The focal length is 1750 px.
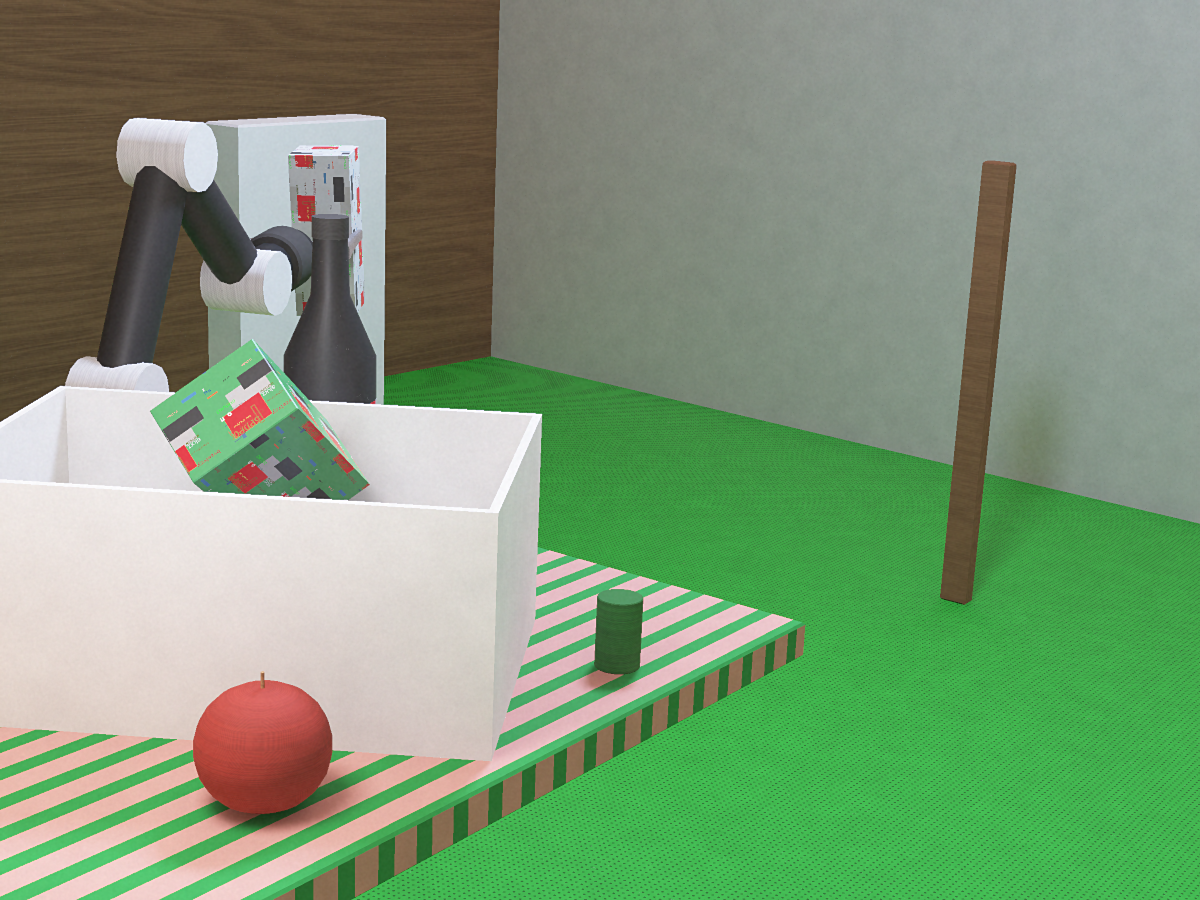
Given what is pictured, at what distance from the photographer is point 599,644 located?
50.92 inches

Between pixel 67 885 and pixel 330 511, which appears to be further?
pixel 330 511

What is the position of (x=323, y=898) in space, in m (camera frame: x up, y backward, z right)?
(-0.257, -1.000, -0.158)

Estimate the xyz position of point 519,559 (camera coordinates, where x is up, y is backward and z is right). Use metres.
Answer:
(-0.078, -1.243, -0.057)

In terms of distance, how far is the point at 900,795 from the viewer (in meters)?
2.61

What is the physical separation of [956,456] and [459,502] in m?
2.16

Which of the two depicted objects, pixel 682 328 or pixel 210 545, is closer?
pixel 210 545

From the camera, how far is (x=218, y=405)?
3.899 ft

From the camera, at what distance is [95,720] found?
1155 mm

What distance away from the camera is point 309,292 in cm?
205.7

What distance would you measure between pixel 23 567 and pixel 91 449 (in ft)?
0.85

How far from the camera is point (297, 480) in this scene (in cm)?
124.4

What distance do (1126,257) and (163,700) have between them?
3.31m

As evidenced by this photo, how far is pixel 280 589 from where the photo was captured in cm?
112.2

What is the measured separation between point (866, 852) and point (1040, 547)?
1533mm

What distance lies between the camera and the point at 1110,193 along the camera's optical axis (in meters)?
4.03

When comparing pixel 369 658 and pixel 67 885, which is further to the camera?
pixel 369 658

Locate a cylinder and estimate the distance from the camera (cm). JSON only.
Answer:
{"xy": [618, 631], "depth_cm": 128.3}
